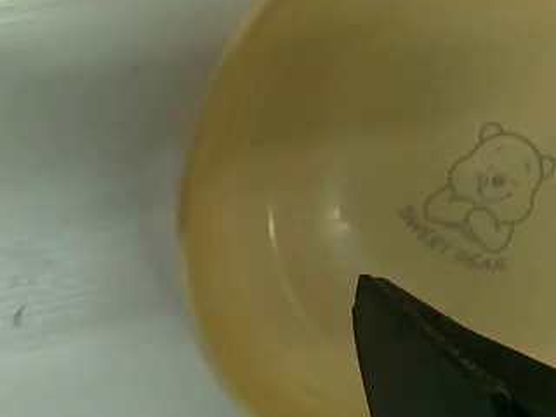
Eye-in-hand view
1. How far is it from point x=534, y=205 over to point x=39, y=176, in millimeters?
157 millimeters
2. Point x=39, y=176 or point x=534, y=205: which one is farther away from the camera?
Point x=534, y=205
3. Can you tell how far point x=212, y=381 is from the camera, in millimeters?
227 millimeters
